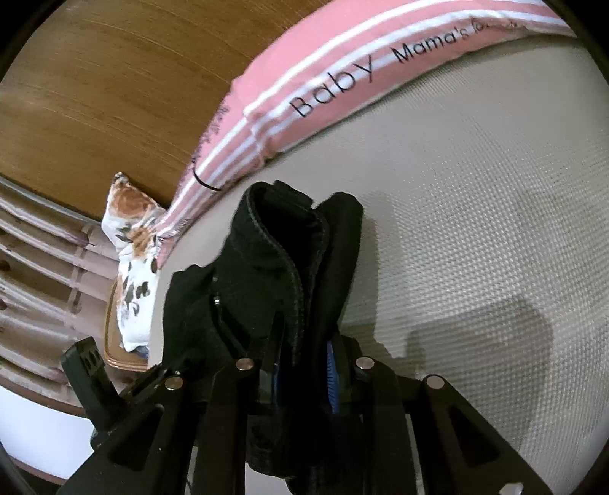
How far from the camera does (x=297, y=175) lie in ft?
0.79

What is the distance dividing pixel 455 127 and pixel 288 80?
0.16 metres

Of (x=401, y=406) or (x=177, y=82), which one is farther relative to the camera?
(x=177, y=82)

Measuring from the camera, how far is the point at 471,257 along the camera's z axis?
0.11 meters

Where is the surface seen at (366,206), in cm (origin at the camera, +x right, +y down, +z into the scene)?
(4.7, -3.9, 16.7)

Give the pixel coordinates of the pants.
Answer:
(289, 251)

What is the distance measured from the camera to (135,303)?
616mm

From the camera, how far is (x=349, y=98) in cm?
18.2

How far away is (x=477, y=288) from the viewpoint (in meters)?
0.10

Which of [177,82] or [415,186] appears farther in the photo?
[177,82]

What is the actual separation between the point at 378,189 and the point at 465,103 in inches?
4.36

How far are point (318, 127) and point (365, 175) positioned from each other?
3.62 inches

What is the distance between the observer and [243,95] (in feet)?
0.70

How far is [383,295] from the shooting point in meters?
0.14

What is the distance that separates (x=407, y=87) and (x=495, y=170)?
0.13 m

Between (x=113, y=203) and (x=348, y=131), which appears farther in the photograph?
(x=113, y=203)

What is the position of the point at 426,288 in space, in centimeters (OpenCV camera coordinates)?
(7.1, 1.7, 12.1)

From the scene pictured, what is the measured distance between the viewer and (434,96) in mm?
143
